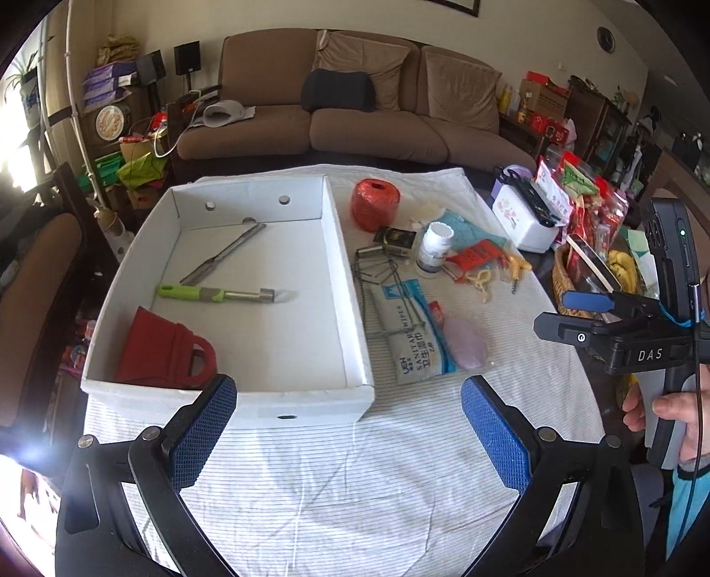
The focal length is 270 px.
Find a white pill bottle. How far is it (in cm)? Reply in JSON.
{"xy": [433, 247], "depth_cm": 42.3}
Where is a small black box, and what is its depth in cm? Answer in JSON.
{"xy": [395, 240], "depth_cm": 48.3}
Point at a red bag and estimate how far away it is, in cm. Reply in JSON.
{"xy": [164, 351], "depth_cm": 26.9}
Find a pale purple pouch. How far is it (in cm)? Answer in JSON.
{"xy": [466, 344], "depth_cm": 36.8}
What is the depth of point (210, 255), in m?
0.450
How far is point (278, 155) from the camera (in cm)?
105.4
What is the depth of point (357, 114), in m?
1.134
